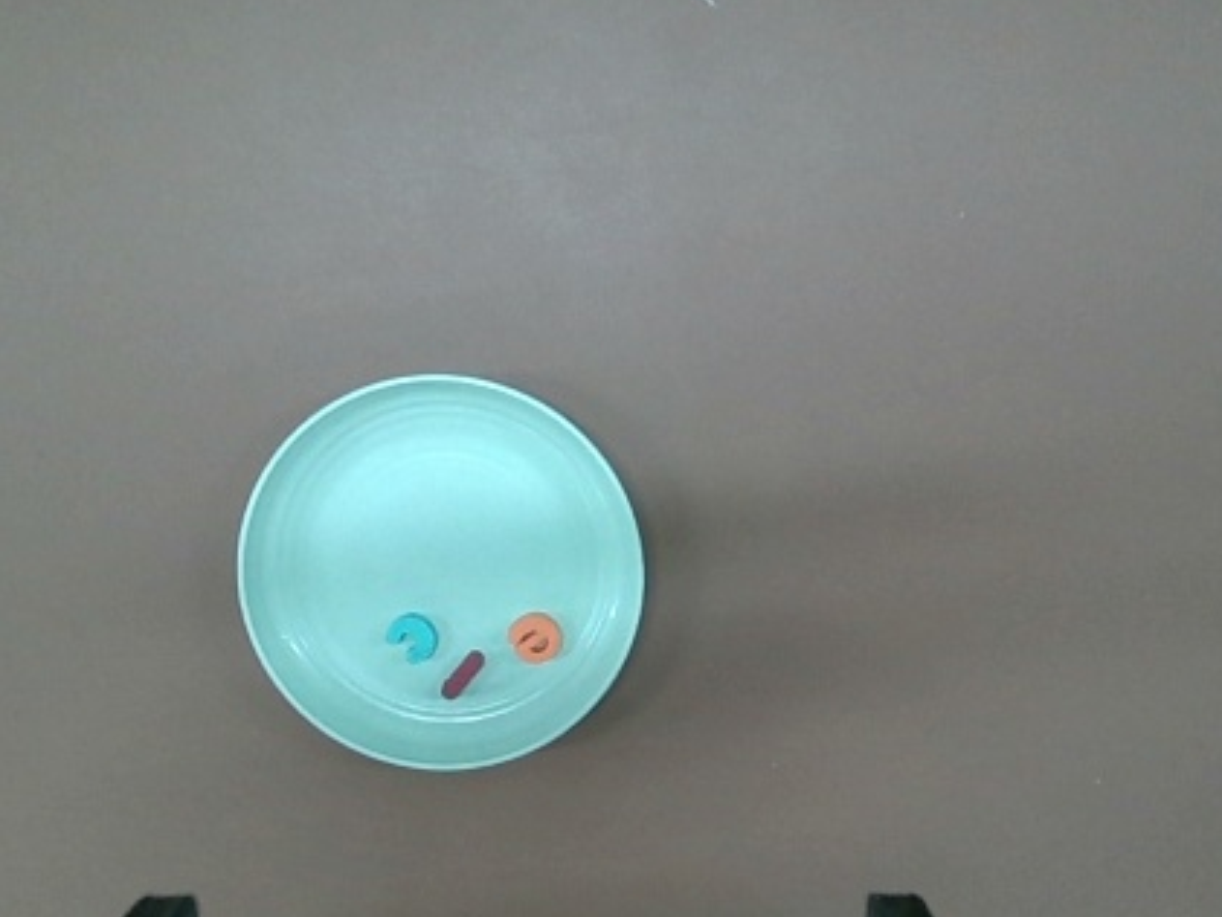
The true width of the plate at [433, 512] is 19.7 centimetres.
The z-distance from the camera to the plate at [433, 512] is 56.4 centimetres.
